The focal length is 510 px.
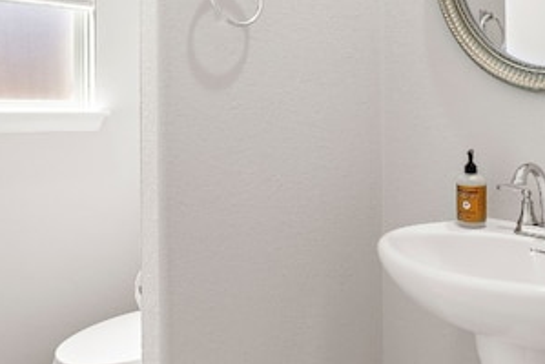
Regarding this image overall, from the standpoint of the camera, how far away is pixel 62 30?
1977 mm

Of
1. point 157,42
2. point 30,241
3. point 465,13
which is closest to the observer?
point 157,42

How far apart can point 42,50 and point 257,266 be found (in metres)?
1.31

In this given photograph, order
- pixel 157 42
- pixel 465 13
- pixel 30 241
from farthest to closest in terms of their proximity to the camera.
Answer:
pixel 30 241 → pixel 465 13 → pixel 157 42

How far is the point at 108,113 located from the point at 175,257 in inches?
42.3

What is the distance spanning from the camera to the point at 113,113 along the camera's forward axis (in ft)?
6.81

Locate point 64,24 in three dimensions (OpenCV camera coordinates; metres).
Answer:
(-0.86, -0.65, 1.98)

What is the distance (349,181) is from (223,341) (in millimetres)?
553

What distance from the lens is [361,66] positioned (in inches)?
58.7

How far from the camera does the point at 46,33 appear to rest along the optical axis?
1.94 meters

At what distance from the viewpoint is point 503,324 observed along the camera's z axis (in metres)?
0.92

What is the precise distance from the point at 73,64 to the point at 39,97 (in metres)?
0.20

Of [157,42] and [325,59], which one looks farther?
[325,59]

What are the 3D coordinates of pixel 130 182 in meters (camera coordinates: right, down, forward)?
(-0.62, 0.00, 2.18)

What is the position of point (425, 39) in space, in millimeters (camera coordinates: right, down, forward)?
(419, -404, 1428)

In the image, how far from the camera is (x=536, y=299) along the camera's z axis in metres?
0.88

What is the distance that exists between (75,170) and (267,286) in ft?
3.49

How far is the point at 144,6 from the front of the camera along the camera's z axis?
3.62 ft

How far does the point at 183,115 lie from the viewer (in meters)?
1.14

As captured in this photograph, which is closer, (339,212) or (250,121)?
(250,121)

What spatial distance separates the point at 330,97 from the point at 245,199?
39 cm

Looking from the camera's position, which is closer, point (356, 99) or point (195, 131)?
point (195, 131)

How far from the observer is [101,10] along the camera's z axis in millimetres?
1987
